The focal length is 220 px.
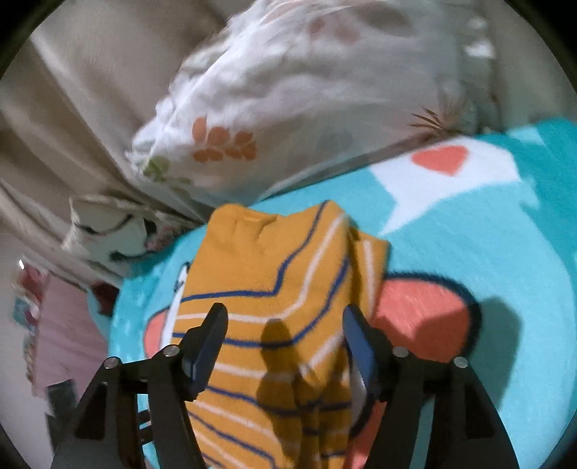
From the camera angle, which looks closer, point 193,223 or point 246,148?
point 246,148

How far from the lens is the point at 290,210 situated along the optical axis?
26.9cm

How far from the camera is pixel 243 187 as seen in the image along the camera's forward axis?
0.291 metres

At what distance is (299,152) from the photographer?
0.220 m

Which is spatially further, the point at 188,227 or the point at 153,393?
the point at 188,227

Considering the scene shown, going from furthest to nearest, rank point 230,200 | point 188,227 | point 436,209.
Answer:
point 188,227
point 230,200
point 436,209

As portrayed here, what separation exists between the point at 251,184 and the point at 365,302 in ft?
0.677

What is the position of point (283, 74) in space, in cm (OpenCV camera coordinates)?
(-0.1, -14.4, 14.2)

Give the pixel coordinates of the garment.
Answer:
[274,274]

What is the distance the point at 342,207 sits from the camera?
0.731 feet

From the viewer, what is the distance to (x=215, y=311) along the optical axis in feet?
0.352

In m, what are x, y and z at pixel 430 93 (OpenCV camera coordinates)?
(0.131, -0.138, 0.130)

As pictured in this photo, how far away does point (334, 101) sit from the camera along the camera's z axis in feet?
0.514

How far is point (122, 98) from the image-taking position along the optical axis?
0.195 m

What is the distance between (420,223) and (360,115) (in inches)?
4.30

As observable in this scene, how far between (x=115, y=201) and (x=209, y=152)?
29.0cm

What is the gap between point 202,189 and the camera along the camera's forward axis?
0.311 metres

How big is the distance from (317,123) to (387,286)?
15.6 centimetres
